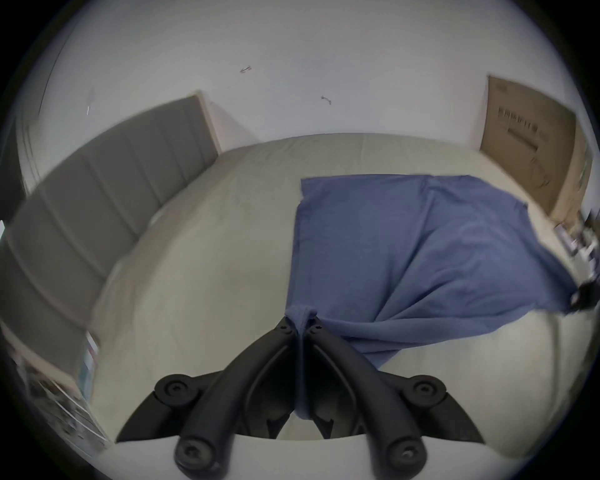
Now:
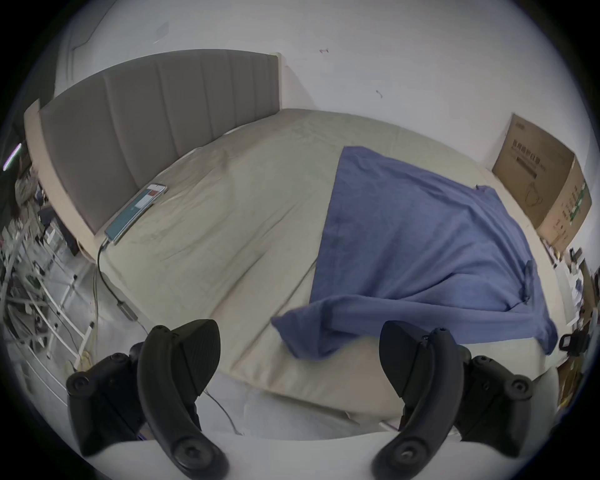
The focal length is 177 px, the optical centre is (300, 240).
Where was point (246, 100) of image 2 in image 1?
[163, 169]
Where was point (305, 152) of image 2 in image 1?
[211, 268]
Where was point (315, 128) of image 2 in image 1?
[242, 188]
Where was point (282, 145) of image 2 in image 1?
[188, 253]
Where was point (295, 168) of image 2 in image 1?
[194, 322]
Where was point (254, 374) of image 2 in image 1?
out of view
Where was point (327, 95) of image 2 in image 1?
[264, 120]
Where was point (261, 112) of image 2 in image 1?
[190, 171]
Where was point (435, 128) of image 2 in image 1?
[405, 121]
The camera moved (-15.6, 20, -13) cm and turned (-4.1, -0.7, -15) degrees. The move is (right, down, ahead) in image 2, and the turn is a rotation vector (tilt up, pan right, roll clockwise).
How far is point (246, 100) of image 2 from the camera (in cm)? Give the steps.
In image 1: (163, 169)
Lens distortion: too large to triangulate
Depth by eye ≈ 57.9 cm
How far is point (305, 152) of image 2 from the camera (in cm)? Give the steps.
In image 1: (211, 268)
Lens distortion: too large to triangulate
Depth by eye ≈ 39.4 cm
